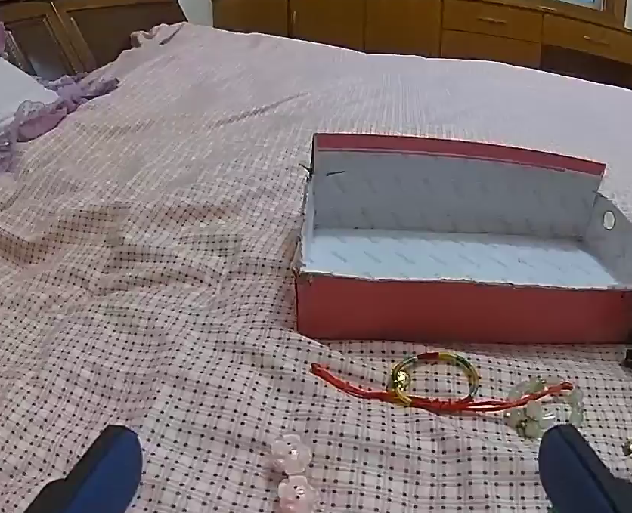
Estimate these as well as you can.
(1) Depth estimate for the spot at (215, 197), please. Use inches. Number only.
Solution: 16.8
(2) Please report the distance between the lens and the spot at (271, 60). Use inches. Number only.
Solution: 41.9
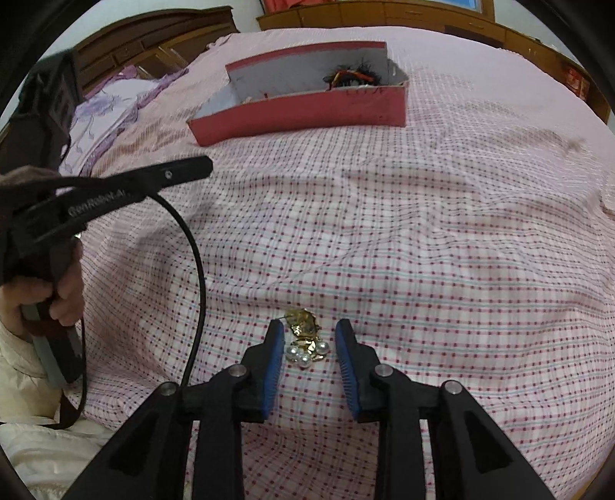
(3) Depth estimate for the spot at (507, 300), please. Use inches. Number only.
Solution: 3.8
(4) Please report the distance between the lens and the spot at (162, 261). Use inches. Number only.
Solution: 6.5
